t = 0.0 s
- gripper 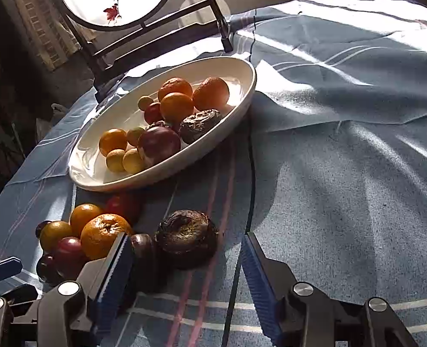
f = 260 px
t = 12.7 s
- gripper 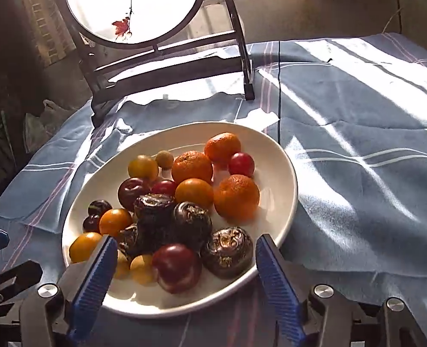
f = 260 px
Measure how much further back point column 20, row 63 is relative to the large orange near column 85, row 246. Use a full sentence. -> The extra depth of point column 20, row 63 over the large orange near column 85, row 246 is 38.8 in.
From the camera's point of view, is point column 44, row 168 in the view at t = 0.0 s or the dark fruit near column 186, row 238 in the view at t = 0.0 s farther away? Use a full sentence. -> When the dark fruit near column 186, row 238 in the view at t = 0.0 s and point column 44, row 168 in the view at t = 0.0 s are compared by camera distance, the farther is point column 44, row 168 in the view at t = 0.0 s.
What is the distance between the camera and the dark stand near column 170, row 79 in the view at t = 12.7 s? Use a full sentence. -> Seen from the camera, the dark stand near column 170, row 79 in the view at t = 12.7 s lies at a depth of 20.6 in.
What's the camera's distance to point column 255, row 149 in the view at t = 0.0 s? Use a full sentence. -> The distance between the lens and point column 255, row 149 in the view at t = 0.0 s is 9.0 in.
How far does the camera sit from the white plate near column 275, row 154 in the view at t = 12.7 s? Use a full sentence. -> The white plate near column 275, row 154 in the view at t = 12.7 s is at a depth of 10.7 in.
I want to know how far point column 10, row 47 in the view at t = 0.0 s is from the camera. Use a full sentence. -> From the lens, point column 10, row 47 in the view at t = 0.0 s is about 47.0 in away.
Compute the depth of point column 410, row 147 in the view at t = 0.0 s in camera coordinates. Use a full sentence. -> Point column 410, row 147 in the view at t = 0.0 s sits 6.1 in from the camera.
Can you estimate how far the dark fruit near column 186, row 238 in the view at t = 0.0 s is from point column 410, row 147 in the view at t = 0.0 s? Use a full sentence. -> The dark fruit near column 186, row 238 in the view at t = 0.0 s lies at a distance from point column 410, row 147 in the view at t = 0.0 s of about 6.9 in.
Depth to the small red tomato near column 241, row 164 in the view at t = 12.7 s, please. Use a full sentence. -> The camera is separated from the small red tomato near column 241, row 164 in the view at t = 12.7 s by 11.1 in.
